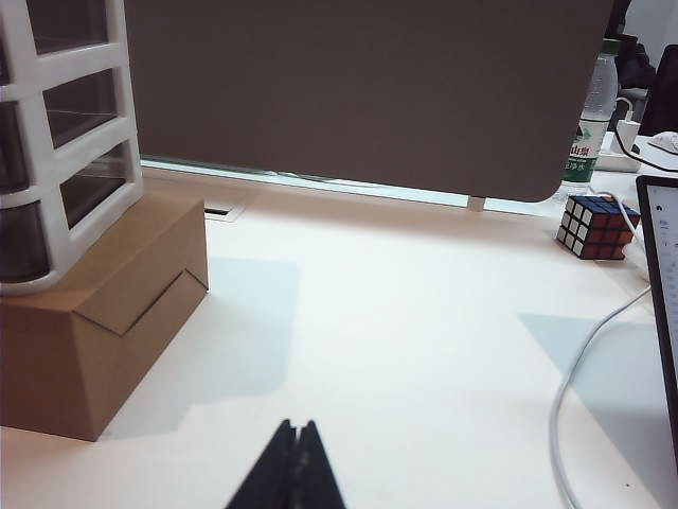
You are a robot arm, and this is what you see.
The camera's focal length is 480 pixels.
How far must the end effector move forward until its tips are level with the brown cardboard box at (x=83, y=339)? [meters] 0.129 meters
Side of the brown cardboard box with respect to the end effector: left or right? left
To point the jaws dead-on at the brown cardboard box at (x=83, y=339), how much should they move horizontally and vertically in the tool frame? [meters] 0.132 meters to the left; 0.091 meters down
